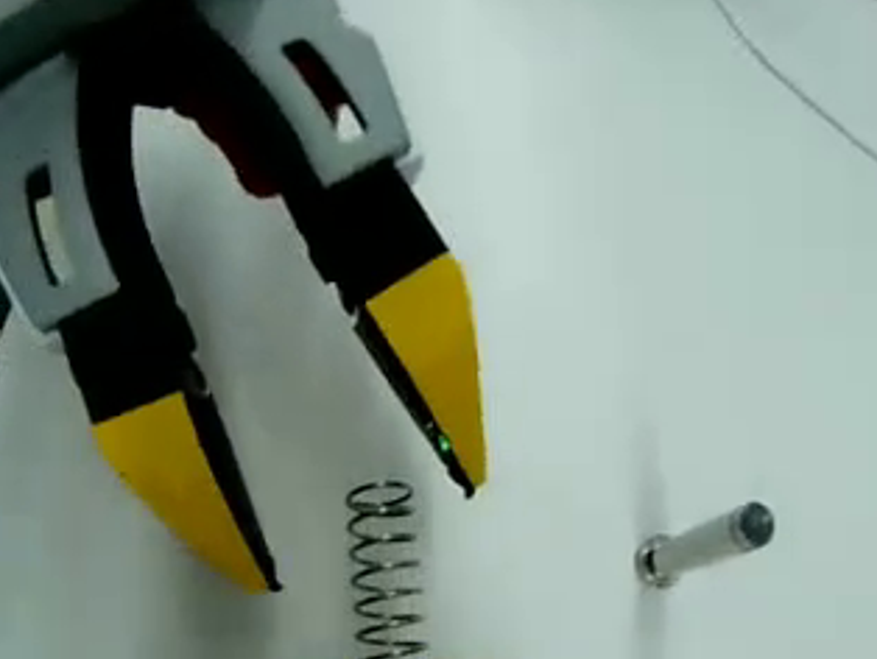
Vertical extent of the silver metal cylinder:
5.8cm.
